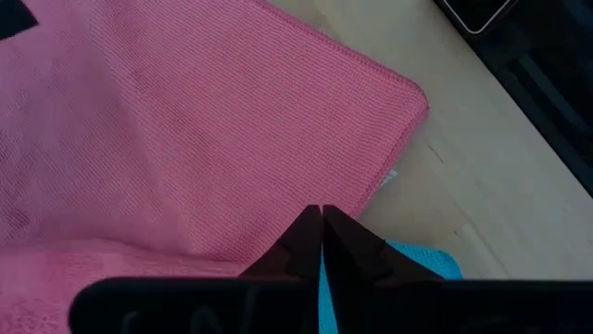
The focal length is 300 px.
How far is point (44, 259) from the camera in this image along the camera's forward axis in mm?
161

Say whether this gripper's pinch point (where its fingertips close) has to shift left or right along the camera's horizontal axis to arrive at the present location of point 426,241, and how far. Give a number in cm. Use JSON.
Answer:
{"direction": "right", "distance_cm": 5.7}

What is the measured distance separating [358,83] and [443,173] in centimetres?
6.8

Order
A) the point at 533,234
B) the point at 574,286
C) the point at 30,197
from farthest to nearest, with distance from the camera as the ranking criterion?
1. the point at 30,197
2. the point at 533,234
3. the point at 574,286

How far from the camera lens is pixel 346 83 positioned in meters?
0.17

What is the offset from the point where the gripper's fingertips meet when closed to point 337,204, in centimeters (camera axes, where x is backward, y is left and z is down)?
(-5.2, -1.1, -0.1)

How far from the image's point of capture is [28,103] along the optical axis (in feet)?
0.61

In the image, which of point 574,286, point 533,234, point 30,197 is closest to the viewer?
point 574,286

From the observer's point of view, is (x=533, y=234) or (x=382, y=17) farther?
(x=382, y=17)

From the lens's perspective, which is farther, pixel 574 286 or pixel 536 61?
pixel 536 61

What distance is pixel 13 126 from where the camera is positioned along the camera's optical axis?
0.600 ft

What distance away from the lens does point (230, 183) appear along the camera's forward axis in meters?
0.17

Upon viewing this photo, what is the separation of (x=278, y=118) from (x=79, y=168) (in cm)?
12.2

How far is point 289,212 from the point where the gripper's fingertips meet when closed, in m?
0.06

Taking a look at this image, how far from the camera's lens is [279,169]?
0.17 metres

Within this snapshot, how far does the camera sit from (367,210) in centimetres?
16.3

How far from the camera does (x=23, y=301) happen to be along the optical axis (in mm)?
160

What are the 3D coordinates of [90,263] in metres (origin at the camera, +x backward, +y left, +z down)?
(-0.159, 0.112, 0.050)

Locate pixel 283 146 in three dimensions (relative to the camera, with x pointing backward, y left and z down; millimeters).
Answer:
(-171, 8, -14)

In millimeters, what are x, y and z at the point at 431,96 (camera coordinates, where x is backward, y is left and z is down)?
(-168, -74, -41)

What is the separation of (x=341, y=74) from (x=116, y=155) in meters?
0.14

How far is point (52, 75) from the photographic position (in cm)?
18.8

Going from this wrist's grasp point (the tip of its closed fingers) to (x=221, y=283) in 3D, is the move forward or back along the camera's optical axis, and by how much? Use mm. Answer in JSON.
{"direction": "back", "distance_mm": 75}

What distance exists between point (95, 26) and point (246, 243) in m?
0.17

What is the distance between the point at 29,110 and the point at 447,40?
25.6 cm

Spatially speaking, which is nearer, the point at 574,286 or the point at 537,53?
the point at 574,286

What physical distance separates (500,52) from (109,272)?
24.3cm
